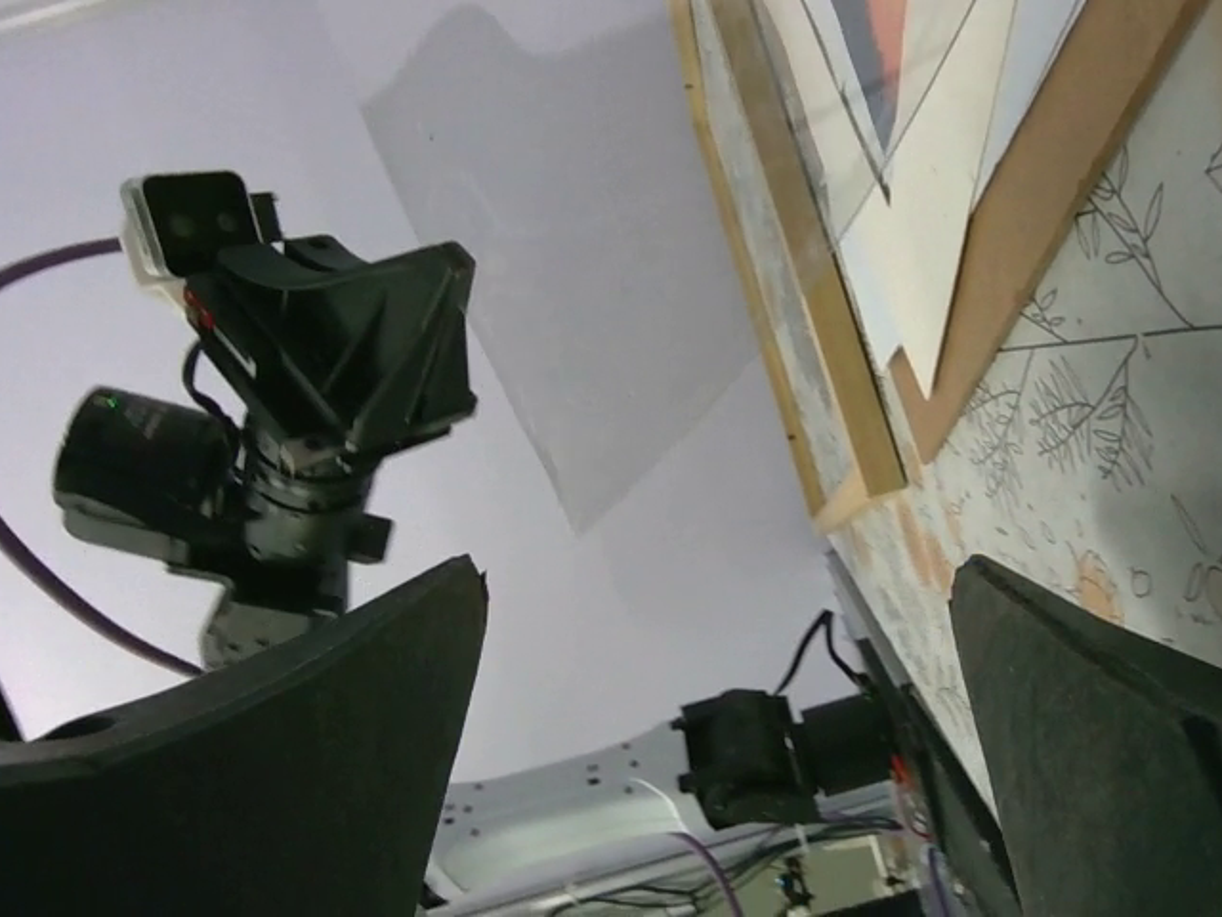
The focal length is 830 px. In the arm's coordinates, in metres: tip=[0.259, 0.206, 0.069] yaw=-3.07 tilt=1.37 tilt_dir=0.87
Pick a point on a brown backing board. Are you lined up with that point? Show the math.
Brown backing board: at (1125, 39)
Where the gripper would land, going straight down: (1088, 459)
Offset right in the image ≈ -0.056 m, ignoring height (the point only appears right of the landing spot because of the viewpoint)
Offset up in the image ≈ 0.047 m
Image right, in the arm's axes = (cos(yaw), sin(yaw)) = (cos(-3.07), sin(-3.07)) = (-0.997, -0.072)
Image up, in the arm's axes = (-sin(yaw), cos(yaw)) = (0.072, -0.997)
Move = offset right × image right + offset up × image up = -0.056 × (-0.997, -0.072) + 0.047 × (0.072, -0.997) = (0.059, -0.043) m
New position = tip + move = (0.259, 0.206) + (0.059, -0.043) = (0.318, 0.163) m
Distance to move = √(0.059² + (-0.043)²) = 0.073 m
Lined up (within 0.02 m)? 0.073 ≥ 0.02, so no
